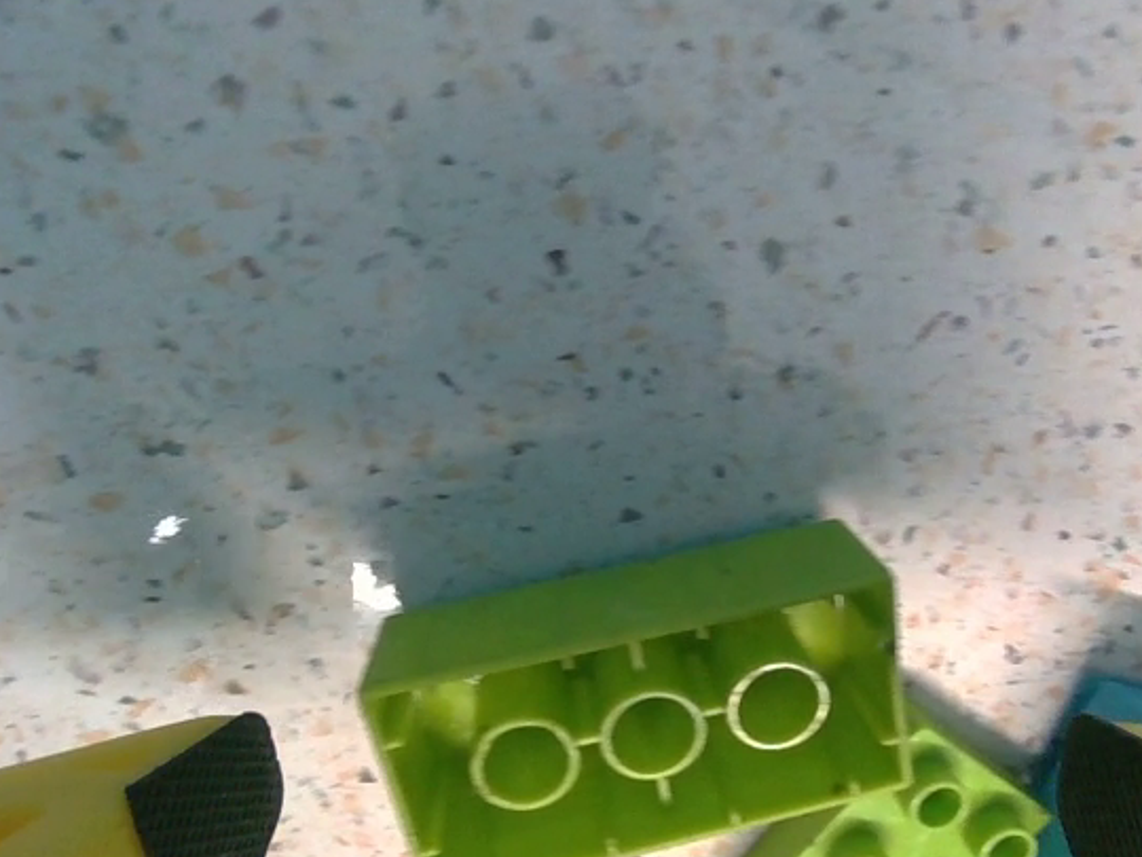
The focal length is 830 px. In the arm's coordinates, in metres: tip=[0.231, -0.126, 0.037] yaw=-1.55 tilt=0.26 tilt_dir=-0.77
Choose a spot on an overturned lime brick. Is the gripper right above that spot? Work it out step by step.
Overturned lime brick: pixel (648, 714)
Spot straight below the gripper: (654, 711)
Offset right in the image ≈ 0.000 m
Offset up in the image ≈ -0.002 m
Image right, in the arm's axes = (cos(yaw), sin(yaw)) = (cos(-1.55), sin(-1.55)) = (0.021, -1.000)
Image up, in the arm's axes = (-sin(yaw), cos(yaw)) = (1.000, 0.021)
Move = offset right * image right + offset up * image up = 0.000 * (0.021, -1.000) + (-0.002) * (1.000, 0.021) = (-0.002, 0.000) m
Target = tip + move = (0.231, -0.126) + (-0.002, 0.000) = (0.229, -0.126) m
Length of the move = sqrt((-0.002)^2 + 0.000^2) = 0.002 m
Lined up (within 0.02 m)? 0.002 < 0.02, so yes
